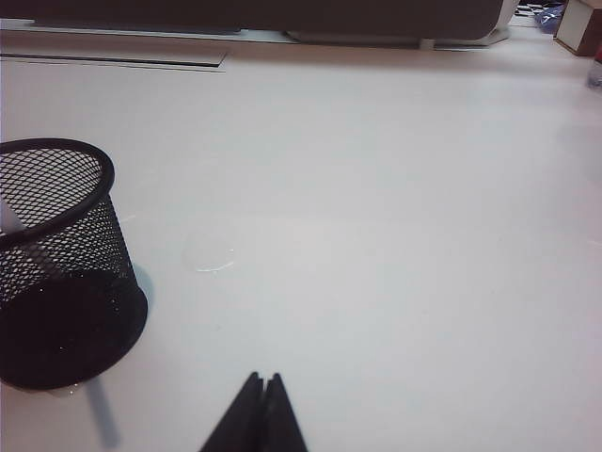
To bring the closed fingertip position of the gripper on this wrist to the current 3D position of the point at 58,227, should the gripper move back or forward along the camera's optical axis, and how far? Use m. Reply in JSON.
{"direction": "forward", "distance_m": 0.080}

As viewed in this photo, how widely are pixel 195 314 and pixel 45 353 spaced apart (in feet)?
0.257

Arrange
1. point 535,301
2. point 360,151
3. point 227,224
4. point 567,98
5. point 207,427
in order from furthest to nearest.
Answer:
point 567,98 → point 360,151 → point 227,224 → point 535,301 → point 207,427

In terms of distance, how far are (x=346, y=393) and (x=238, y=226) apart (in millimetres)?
156

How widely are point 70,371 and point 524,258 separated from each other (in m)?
0.298

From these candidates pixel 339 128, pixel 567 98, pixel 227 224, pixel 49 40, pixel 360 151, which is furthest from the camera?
pixel 49 40

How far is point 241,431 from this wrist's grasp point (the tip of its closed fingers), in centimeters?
1.7

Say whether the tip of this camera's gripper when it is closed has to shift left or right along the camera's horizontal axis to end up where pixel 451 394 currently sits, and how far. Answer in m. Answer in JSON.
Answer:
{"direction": "right", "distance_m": 0.085}

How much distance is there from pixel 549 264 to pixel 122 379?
0.287 metres

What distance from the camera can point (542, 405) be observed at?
0.221 metres

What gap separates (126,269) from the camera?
0.779 ft

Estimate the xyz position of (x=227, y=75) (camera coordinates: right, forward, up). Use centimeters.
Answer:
(-10.9, 59.3, 20.5)

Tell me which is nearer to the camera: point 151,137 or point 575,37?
point 151,137

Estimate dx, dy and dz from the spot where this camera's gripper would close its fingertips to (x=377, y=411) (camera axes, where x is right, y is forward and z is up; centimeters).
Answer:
(4.5, 12.0, -5.7)

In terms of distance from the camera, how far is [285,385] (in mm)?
225

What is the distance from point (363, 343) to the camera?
0.815ft

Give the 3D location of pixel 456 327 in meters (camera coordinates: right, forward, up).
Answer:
(0.091, 0.260, -0.062)

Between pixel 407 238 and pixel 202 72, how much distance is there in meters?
0.418

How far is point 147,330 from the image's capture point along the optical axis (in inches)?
9.85

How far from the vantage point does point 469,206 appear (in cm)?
36.2

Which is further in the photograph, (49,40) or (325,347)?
(49,40)

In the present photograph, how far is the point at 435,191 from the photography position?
37.9 centimetres

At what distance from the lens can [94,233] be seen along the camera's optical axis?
0.649 ft

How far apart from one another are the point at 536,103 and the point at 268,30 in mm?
430

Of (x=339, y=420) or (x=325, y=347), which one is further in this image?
(x=325, y=347)

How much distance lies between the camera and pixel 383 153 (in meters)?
0.430

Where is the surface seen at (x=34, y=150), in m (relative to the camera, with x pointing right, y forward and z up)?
(-0.144, 0.228, 0.039)
